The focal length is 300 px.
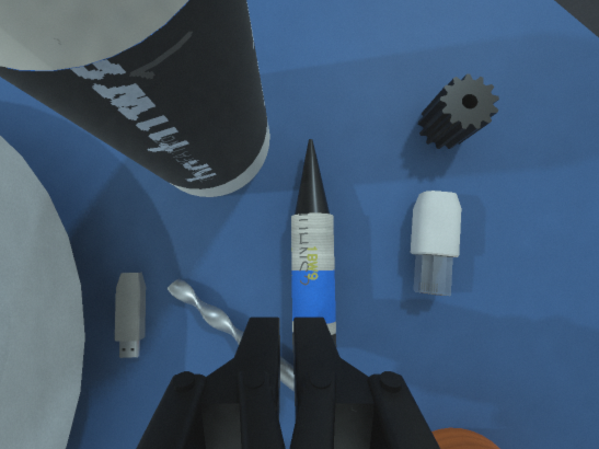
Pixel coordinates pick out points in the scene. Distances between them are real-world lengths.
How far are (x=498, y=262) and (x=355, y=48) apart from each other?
11.2 cm

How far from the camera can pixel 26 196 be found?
109 millimetres

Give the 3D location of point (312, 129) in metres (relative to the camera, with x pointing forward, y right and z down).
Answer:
(0.136, 0.005, -0.042)

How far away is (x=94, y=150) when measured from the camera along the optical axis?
5.21 inches

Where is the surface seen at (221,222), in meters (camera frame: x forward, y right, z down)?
(0.130, -0.034, 0.000)

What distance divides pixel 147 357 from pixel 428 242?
12.3cm

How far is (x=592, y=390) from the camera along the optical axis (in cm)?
12.6

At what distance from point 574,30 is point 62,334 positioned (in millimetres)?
246

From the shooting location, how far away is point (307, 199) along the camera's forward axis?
0.117 metres

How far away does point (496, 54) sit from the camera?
142 mm

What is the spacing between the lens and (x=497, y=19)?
144 millimetres

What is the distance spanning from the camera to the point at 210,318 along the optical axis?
0.119 meters

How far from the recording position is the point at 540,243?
5.20 inches

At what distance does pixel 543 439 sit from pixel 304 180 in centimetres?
13.9
